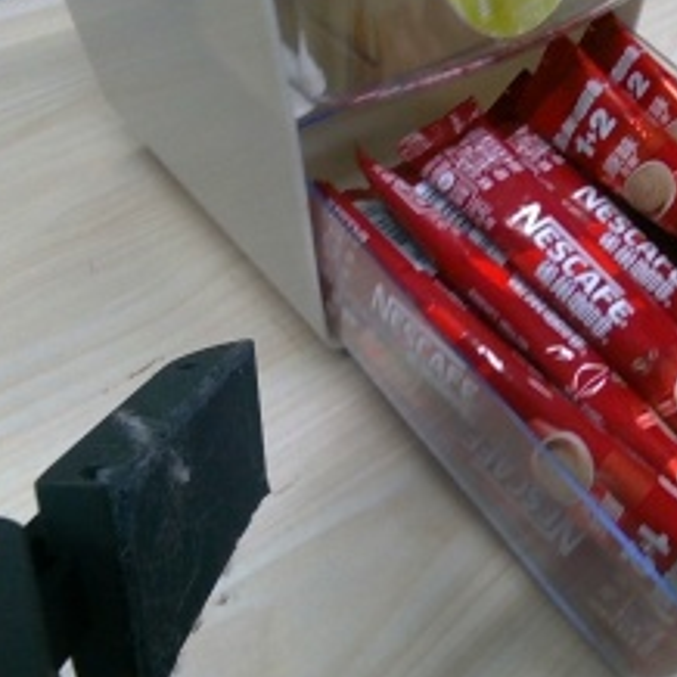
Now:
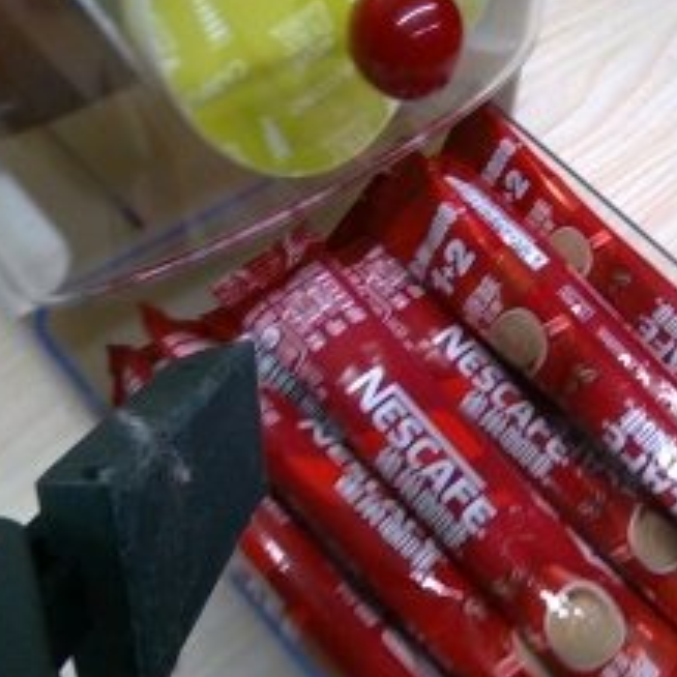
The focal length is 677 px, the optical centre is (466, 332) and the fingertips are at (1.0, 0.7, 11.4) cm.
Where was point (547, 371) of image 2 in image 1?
[673, 213]
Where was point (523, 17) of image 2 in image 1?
out of view
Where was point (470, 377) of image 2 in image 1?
[605, 222]
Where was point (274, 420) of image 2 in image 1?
[457, 234]
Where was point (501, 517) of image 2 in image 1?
[638, 314]
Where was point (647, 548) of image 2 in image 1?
out of view
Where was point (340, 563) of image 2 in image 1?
[510, 341]
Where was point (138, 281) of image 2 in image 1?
[379, 97]
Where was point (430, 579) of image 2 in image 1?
[582, 355]
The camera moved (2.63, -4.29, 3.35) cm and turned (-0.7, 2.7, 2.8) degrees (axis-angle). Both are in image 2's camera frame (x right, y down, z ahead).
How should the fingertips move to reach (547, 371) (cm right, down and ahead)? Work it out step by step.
Same point in image 1: (673, 213)
Lens distortion: small
With the camera's turn undone = (673, 213) rotated by (0.7, -2.7, -2.8) degrees = (633, 197)
Parallax in y = 197 - 371 = -174 px
Pixels from centre = 197 - 332 = -135 px
Depth = (focal length * move down - pixels from centre * move ahead) / parallax = (677 * (-4.29) - (-135) * 3.35) / (-174) = (-2904.33 - (-452.25)) / (-174) = -2452.08 / (-174) = 14.1 cm
Right of the camera = (x - centre x) * depth / focal length = (547 - 466) * 14.1 / 677 = 1.7 cm
Down from the camera = (y - centre y) * depth / focal length = (371 - 332) * 14.1 / 677 = 0.8 cm
From the fingertips = (right, down, depth) - fingertips = (1.7, 0.8, 14.1) - (1.0, 0.7, 11.4) = (0.7, 0.1, 2.7) cm
Between the fingers? no
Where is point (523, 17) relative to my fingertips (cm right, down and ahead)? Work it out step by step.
Same point in image 1: out of view, so can't triangulate
Depth by eye: about 15.1 cm
Right of the camera = (x - centre x) * depth / focal length = (523 - 466) * 15.1 / 677 = 1.3 cm
Down from the camera = (y - centre y) * depth / focal length = (17 - 332) * 15.1 / 677 = -7.0 cm
From the fingertips = (right, down, depth) - fingertips = (1.3, -7.0, 15.1) - (1.0, 0.7, 11.4) = (0.3, -7.7, 3.7) cm
Between the fingers? no
